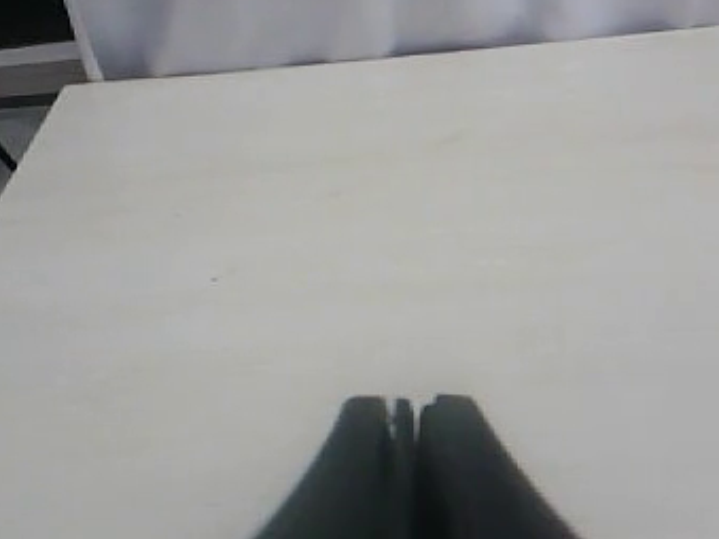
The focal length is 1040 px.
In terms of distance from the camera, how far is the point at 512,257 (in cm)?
48.1

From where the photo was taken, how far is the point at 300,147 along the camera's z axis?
59.7 centimetres

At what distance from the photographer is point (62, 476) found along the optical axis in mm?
403

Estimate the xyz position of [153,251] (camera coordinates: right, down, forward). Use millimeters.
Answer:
(-101, -9, 523)

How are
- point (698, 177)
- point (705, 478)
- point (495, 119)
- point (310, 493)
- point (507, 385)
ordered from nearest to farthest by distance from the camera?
point (310, 493), point (705, 478), point (507, 385), point (698, 177), point (495, 119)

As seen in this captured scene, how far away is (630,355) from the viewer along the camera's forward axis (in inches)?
16.33

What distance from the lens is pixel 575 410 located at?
0.393m

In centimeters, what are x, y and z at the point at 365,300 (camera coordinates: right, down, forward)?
(0.3, 1.4, 46.8)

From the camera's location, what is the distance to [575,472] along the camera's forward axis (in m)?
0.369

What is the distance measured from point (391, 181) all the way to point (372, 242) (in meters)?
0.057

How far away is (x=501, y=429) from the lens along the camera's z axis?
1.281 ft

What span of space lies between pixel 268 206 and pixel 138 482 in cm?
19.1

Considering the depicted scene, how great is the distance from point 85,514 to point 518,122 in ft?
1.072

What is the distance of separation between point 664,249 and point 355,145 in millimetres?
195

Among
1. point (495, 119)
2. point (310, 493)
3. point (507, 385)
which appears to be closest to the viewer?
point (310, 493)

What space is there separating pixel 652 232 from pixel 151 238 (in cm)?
24.7

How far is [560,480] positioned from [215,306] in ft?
0.609

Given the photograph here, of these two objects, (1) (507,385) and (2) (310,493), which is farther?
(1) (507,385)

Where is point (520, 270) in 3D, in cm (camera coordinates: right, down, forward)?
(7.3, 0.0, 47.1)

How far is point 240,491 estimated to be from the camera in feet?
1.260

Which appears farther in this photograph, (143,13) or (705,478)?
(143,13)

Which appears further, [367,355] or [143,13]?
[143,13]

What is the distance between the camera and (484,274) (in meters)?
0.473
